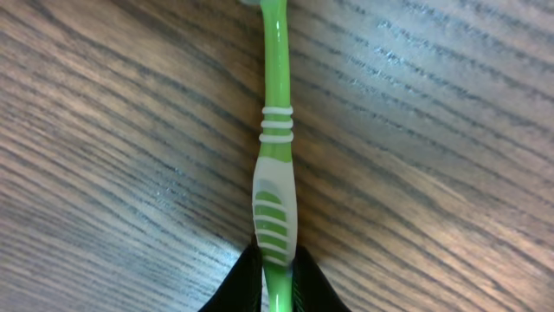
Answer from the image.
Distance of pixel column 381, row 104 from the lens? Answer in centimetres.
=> 8.0 centimetres
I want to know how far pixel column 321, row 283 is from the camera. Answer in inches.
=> 2.6 inches
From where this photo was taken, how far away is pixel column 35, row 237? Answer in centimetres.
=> 9.6 centimetres
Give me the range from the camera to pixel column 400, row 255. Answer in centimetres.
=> 9.6 centimetres
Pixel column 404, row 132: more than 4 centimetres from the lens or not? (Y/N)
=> Y
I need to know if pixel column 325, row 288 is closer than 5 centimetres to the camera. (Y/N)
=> N
